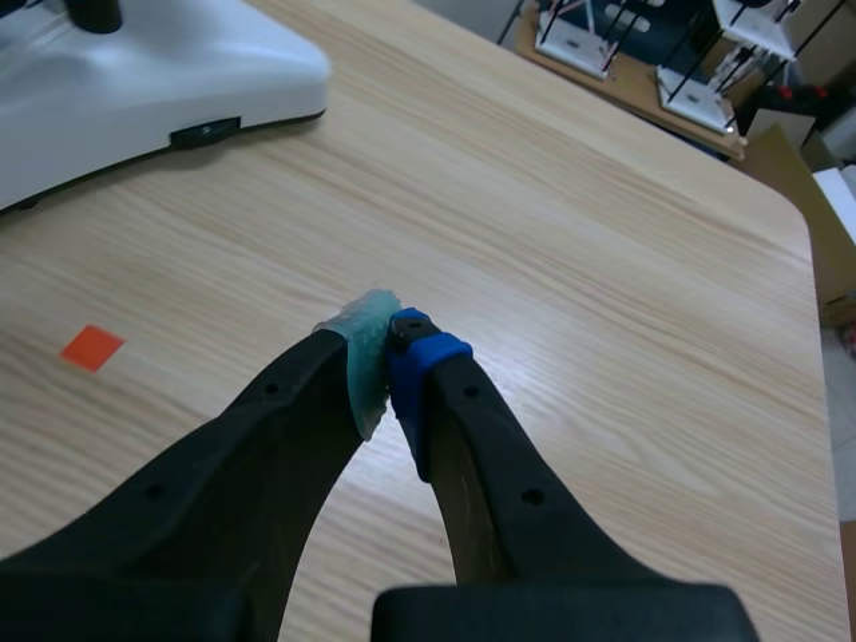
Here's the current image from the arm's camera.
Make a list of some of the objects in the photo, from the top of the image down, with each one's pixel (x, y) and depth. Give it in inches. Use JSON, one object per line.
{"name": "white robot base", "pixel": [575, 47], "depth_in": 42.9}
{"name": "white robot base", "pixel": [698, 102], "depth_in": 44.3}
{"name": "white robot base", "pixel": [75, 103], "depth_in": 9.6}
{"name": "cardboard box", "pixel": [771, 159], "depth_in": 63.2}
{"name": "orange square sticker", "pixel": [92, 347], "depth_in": 9.6}

